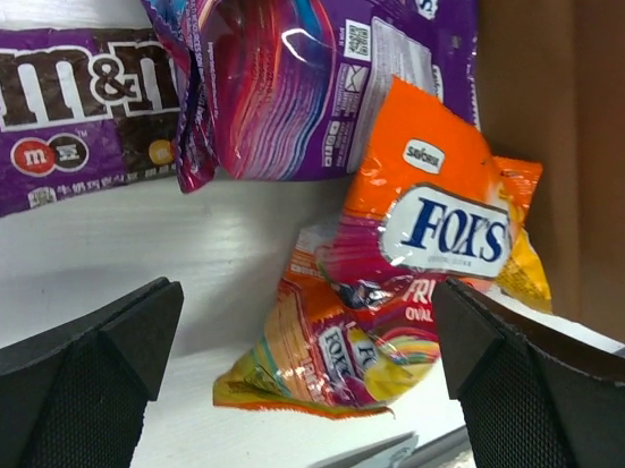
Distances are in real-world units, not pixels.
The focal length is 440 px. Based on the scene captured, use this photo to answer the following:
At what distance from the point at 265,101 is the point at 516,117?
0.517 feet

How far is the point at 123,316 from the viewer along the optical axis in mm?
112

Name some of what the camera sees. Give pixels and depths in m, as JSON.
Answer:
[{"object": "purple packet", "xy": [296, 74], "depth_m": 0.138}, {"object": "fruit packet", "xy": [324, 351], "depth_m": 0.186}]

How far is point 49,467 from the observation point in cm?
8.1

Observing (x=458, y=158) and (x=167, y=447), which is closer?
(x=458, y=158)

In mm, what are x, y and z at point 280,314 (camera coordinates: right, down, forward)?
(-14, 35, 191)

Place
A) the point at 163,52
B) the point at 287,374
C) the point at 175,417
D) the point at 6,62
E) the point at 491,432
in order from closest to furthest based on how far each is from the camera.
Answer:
the point at 491,432 < the point at 6,62 < the point at 163,52 < the point at 287,374 < the point at 175,417

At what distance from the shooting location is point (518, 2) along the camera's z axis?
0.202m

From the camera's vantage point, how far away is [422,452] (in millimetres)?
316

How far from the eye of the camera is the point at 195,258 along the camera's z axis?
189 mm

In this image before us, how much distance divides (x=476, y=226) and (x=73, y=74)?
0.552ft

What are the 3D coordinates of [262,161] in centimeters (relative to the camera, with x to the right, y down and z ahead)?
(-1.6, -2.3, 14.2)

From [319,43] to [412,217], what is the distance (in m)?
0.071

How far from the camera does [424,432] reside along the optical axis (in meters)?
0.311

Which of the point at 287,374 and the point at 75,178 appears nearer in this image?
the point at 75,178

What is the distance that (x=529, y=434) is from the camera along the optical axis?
84mm

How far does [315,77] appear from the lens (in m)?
0.144

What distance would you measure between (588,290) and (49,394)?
10.58 inches
